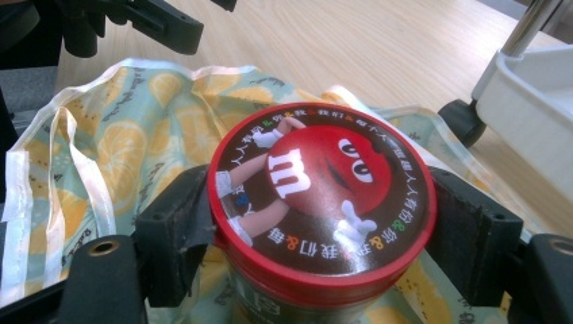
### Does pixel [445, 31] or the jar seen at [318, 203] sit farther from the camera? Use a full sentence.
Seen from the camera, of pixel [445, 31] and the jar seen at [318, 203] the further one is pixel [445, 31].

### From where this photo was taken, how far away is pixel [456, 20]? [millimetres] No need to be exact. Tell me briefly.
Pixel [456, 20] sits 406 millimeters from the camera.

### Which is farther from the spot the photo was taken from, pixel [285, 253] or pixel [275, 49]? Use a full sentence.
In terms of distance to the camera, between pixel [285, 253] and pixel [275, 49] the larger belongs to pixel [275, 49].

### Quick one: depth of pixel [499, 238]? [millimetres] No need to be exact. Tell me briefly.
The camera is separated from pixel [499, 238] by 66 millimeters.

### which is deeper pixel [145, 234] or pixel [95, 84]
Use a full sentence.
As for pixel [145, 234] and pixel [95, 84], the farther away is pixel [95, 84].

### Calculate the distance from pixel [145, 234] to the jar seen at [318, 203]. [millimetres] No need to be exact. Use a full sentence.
Taking depth into account, pixel [145, 234] and the jar seen at [318, 203] are 41 millimeters apart.

